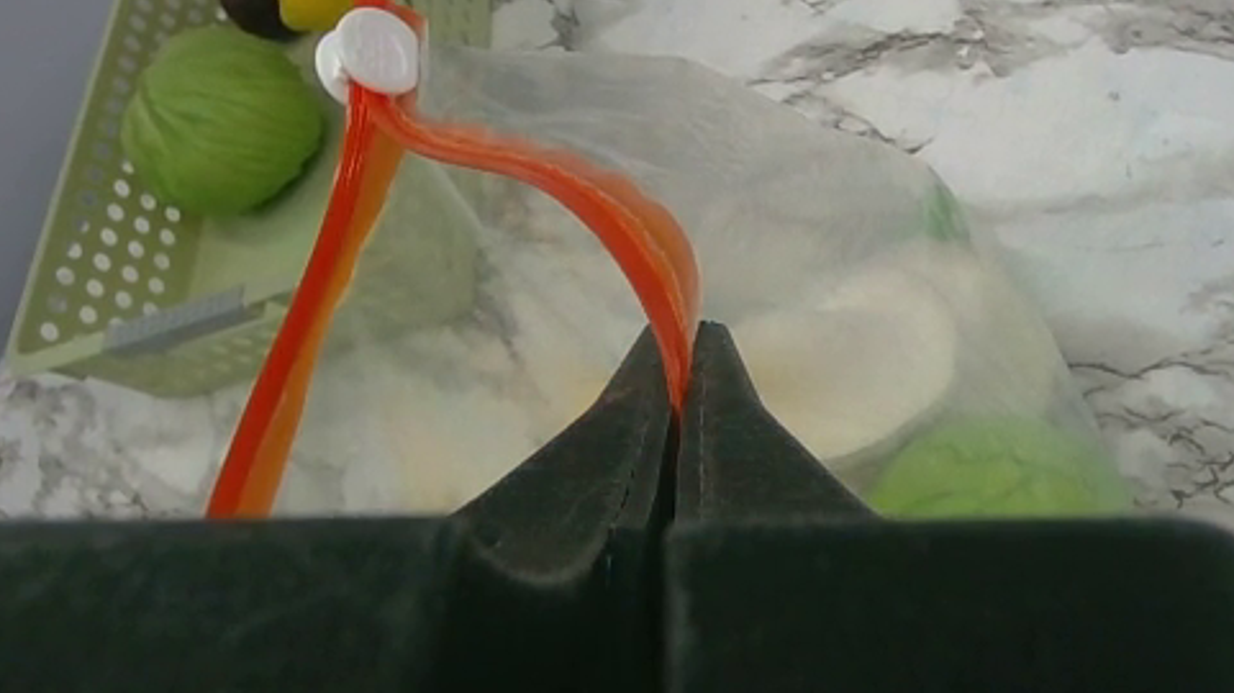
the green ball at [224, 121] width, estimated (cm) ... 9.3
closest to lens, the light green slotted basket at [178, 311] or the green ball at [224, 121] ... light green slotted basket
